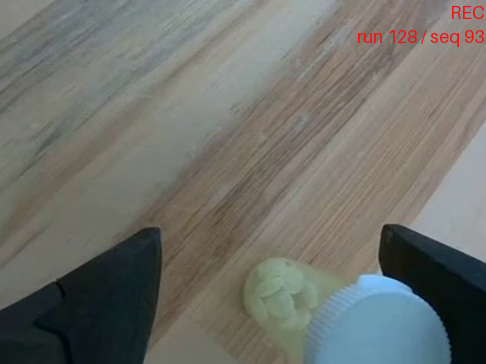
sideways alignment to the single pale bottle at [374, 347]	Right: 1.3 cm.
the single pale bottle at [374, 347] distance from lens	6.9 cm.
